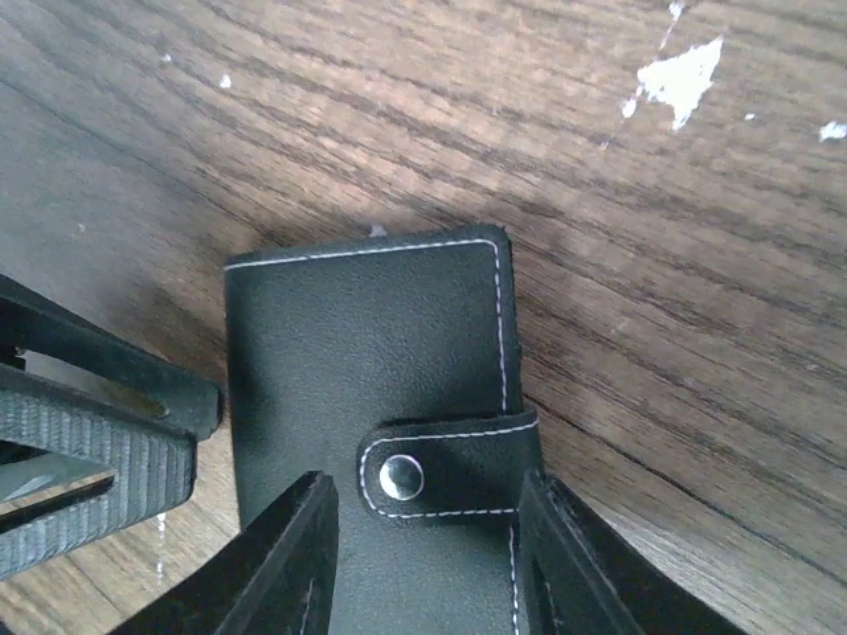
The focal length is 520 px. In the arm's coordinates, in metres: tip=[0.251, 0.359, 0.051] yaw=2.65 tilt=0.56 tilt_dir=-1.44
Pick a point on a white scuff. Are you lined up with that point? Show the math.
White scuff: pixel (678, 80)
Spot straight below the gripper: (450, 483)
Gap right in the image ~ 0.046 m
Gap up in the image ~ 0.086 m
Image right, in the arm's axes = (cos(yaw), sin(yaw)) = (cos(2.65), sin(2.65)) = (-0.882, 0.472)
Image up, in the arm's axes = (-sin(yaw), cos(yaw)) = (-0.472, -0.882)
Move = gap right * image right + gap up * image up = 0.046 * (-0.882, 0.472) + 0.086 * (-0.472, -0.882) = (-0.081, -0.054) m
Goal = tip + move = (0.251, 0.359) + (-0.081, -0.054) = (0.170, 0.305) m
Distance to move = sqrt((-0.081)**2 + (-0.054)**2) = 0.097 m
Lined up (within 0.02 m)? 0.097 >= 0.02, so no
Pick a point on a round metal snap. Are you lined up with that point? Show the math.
Round metal snap: pixel (401, 472)
Spot straight below the gripper: (450, 483)
Gap right in the image ~ -0.010 m
Gap up in the image ~ 0.002 m
Image right, in the arm's axes = (cos(yaw), sin(yaw)) = (cos(2.65), sin(2.65)) = (-0.882, 0.472)
Image up, in the arm's axes = (-sin(yaw), cos(yaw)) = (-0.472, -0.882)
Move = gap right * image right + gap up * image up = -0.010 * (-0.882, 0.472) + 0.002 * (-0.472, -0.882) = (0.008, -0.006) m
Goal = tip + move = (0.251, 0.359) + (0.008, -0.006) = (0.259, 0.353) m
Distance to move = sqrt(0.008**2 + (-0.006)**2) = 0.010 m
Lined up (within 0.02 m)? 0.010 < 0.02, so yes
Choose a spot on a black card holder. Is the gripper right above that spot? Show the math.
Black card holder: pixel (375, 351)
Spot straight below the gripper: (450, 483)
Gap right in the image ~ -0.018 m
Gap up in the image ~ 0.027 m
Image right, in the arm's axes = (cos(yaw), sin(yaw)) = (cos(2.65), sin(2.65)) = (-0.882, 0.472)
Image up, in the arm's axes = (-sin(yaw), cos(yaw)) = (-0.472, -0.882)
Move = gap right * image right + gap up * image up = -0.018 * (-0.882, 0.472) + 0.027 * (-0.472, -0.882) = (0.003, -0.032) m
Goal = tip + move = (0.251, 0.359) + (0.003, -0.032) = (0.254, 0.327) m
Distance to move = sqrt(0.003**2 + (-0.032)**2) = 0.032 m
Lined up (within 0.02 m)? 0.032 >= 0.02, so no
